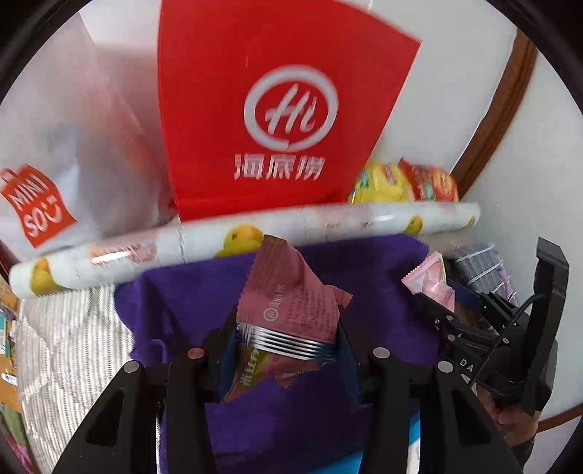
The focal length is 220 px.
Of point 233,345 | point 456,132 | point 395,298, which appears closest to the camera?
point 233,345

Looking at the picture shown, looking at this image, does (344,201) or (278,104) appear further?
(344,201)

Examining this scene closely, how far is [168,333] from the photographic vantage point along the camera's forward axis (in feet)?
0.570

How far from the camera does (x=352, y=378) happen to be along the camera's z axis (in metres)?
0.068

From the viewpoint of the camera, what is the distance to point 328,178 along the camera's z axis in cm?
25.0

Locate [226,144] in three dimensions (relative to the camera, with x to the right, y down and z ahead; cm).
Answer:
(-5.6, -9.9, 18.1)

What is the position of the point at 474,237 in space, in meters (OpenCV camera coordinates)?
(0.484, -0.041, 0.427)

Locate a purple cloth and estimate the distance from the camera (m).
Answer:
(364, 284), 0.262 m

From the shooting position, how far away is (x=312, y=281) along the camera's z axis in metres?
0.108

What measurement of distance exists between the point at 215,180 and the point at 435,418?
243mm

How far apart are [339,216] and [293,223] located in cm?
5.6

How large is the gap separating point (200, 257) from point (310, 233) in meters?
0.113

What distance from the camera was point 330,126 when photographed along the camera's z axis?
189mm

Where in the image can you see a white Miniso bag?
(54,163)

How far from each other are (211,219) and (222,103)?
109mm

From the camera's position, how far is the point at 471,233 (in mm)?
430

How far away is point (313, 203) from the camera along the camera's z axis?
279mm

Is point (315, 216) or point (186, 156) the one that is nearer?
point (186, 156)

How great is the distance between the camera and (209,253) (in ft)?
0.660

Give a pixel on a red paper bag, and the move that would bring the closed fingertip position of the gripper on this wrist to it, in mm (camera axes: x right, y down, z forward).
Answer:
(277, 109), offset (-9, -157, 32)

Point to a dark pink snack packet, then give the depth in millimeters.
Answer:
(291, 298), 98 millimeters
